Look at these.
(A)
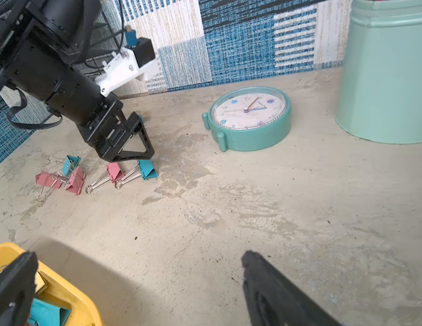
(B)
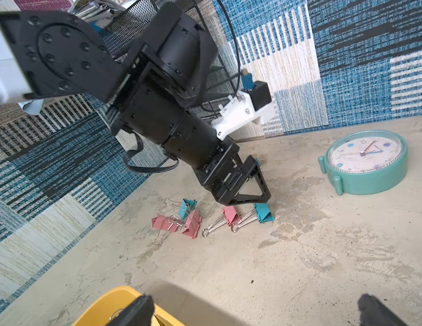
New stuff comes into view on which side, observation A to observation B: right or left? left
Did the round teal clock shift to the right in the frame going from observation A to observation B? yes
